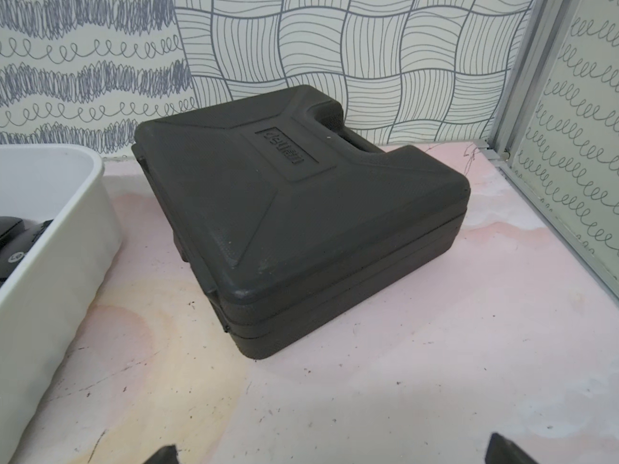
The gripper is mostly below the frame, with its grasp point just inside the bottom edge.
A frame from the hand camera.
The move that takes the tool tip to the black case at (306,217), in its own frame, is 1.7 centimetres to the left, 3.3 centimetres up and 12.2 centimetres forward.
